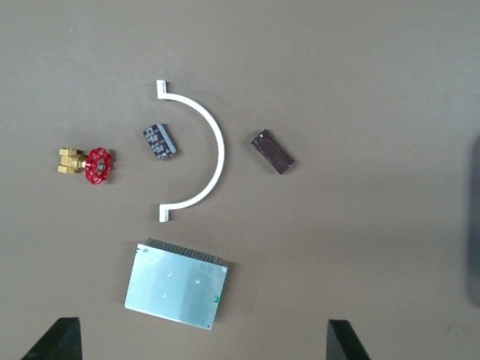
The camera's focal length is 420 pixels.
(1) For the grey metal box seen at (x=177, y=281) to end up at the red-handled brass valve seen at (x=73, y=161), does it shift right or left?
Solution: left
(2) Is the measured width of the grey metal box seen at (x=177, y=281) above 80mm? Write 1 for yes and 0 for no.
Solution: 1
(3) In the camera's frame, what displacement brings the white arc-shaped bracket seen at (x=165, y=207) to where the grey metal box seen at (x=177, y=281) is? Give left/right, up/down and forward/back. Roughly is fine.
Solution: right: 17mm, down: 104mm and back: 2mm
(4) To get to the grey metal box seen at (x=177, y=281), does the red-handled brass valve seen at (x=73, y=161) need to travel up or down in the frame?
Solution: down
